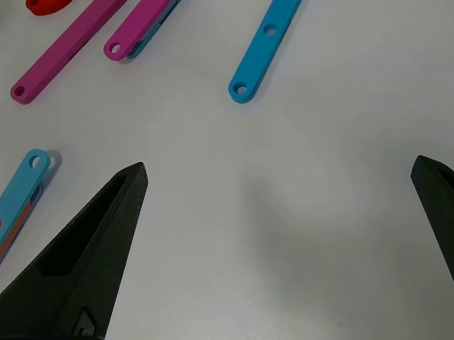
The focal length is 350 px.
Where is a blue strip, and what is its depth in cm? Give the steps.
Position in the image: (268, 38)
Opposite edges: (254, 36), (278, 48)
Size in the image = sqrt((278 - 254)^2 + (48 - 36)^2) = 27 px
True size ≈ 2.0 cm
Distance from the camera = focal length * true size / size in the image = 350 * 2.0 / 27 = 25.9 cm
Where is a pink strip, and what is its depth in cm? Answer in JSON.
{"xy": [83, 24], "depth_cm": 27.8}
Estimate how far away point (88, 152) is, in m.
0.254
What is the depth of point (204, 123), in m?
0.245
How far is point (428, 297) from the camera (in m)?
0.192
